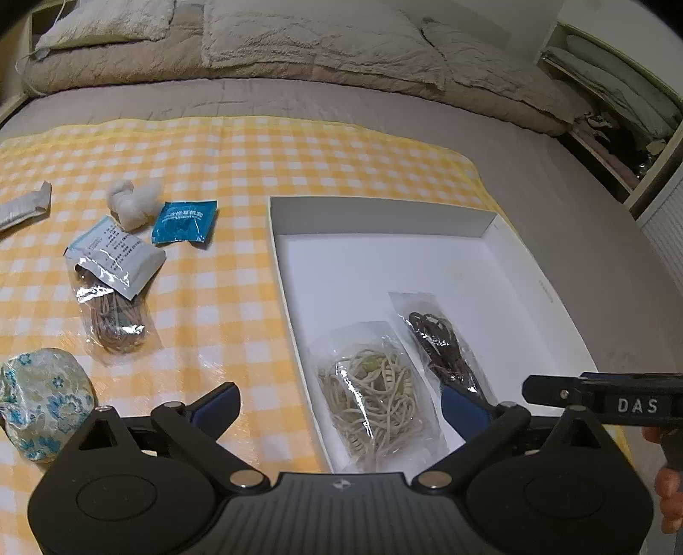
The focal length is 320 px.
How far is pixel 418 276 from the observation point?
0.346 m

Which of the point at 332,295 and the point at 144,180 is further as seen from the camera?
the point at 144,180

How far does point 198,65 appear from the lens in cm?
53.2

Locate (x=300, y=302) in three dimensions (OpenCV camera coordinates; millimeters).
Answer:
(-37, -8, 288)

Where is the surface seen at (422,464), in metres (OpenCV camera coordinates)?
(0.063, 0.119, 0.222)

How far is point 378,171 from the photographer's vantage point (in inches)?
18.19

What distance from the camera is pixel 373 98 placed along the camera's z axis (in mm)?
678

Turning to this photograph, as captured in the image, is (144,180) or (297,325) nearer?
(297,325)

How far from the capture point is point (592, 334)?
1.283 feet

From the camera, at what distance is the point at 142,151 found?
36.4 cm

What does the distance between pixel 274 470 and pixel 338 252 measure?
22.3 centimetres

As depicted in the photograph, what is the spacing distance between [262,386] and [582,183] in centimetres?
119.9

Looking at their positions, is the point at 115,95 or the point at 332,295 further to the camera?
the point at 115,95

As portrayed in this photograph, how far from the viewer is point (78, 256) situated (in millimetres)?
218

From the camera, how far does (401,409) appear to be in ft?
0.748

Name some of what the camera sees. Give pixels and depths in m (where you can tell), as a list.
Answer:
- blue-flowered fabric ball (43,410)
- blue packet (184,222): 0.293 m
- grey wrapped packet (25,205)
- white printed pouch (115,255): 0.235 m
- white shallow box (371,222): 0.352 m
- yellow checked cloth (239,162): 0.394 m

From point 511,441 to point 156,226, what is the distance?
346 millimetres

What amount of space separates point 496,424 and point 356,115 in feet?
2.202
